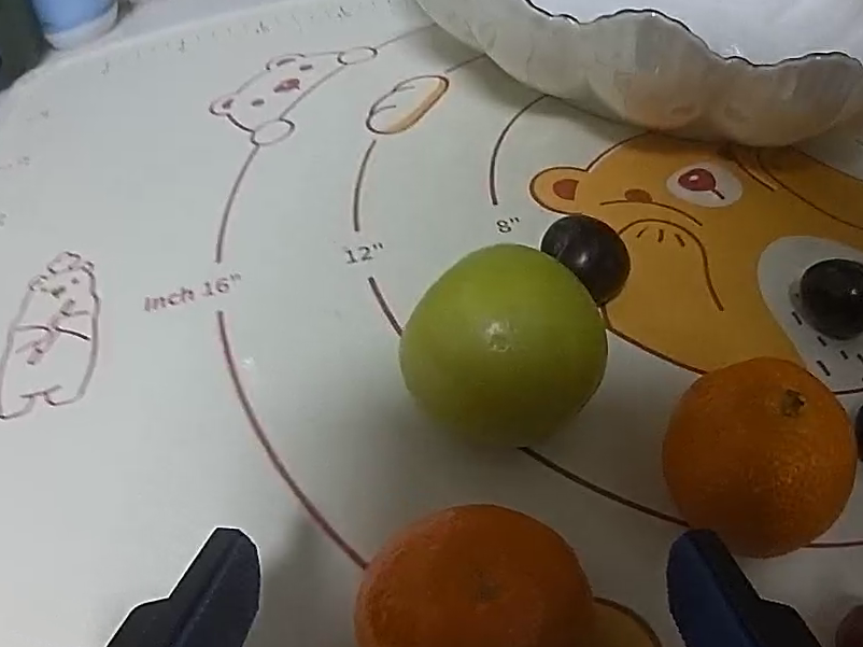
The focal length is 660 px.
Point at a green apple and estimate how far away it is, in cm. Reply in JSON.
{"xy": [504, 343], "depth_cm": 13.8}
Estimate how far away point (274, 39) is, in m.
0.329
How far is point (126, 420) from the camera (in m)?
0.174
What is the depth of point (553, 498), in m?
0.160
